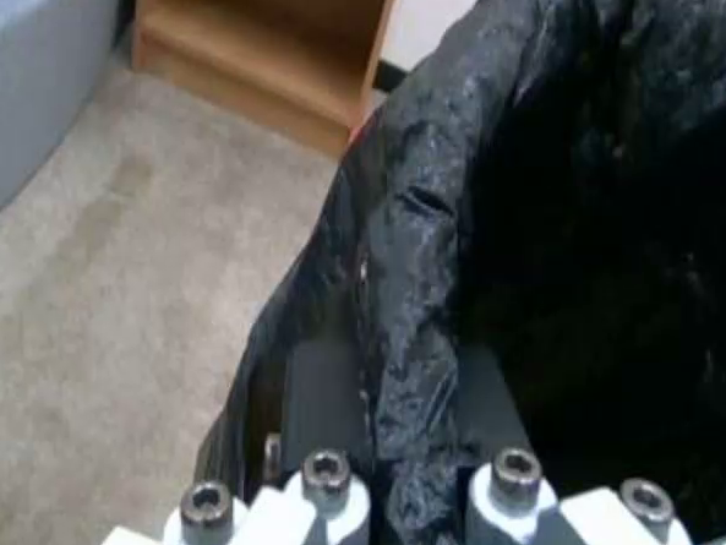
Find the distance between the surface at column 29, row 419 and the surface at column 524, row 70.
(A) 547 millimetres (B) 351 millimetres (C) 851 millimetres
(A)

Find the distance between the surface at column 421, row 249 and the surface at column 676, row 271.
(A) 32 millimetres (B) 67 millimetres (C) 291 millimetres (D) 140 millimetres
(D)

Find the distance between the surface at column 88, row 47 and the surface at column 81, row 409.
(A) 270 millimetres (B) 461 millimetres
(B)

From where this photo was taken, how far away is the surface at column 676, row 271?
(A) 212 millimetres (B) 807 millimetres (C) 517 millimetres (D) 331 millimetres
(A)

Please report the distance between the lens and the surface at column 497, row 315.
(A) 419 millimetres (B) 209 millimetres
(B)

Report the depth value at the surface at column 421, row 249.
(A) 72 millimetres (B) 47 millimetres (C) 111 millimetres (D) 170 millimetres
(C)

Depth-wise, the surface at column 88, row 47 or the surface at column 524, row 70: which comes first?
(A) the surface at column 524, row 70 (B) the surface at column 88, row 47
(A)

What's the depth to the surface at column 29, row 419?
(A) 541 millimetres (B) 286 millimetres
(A)

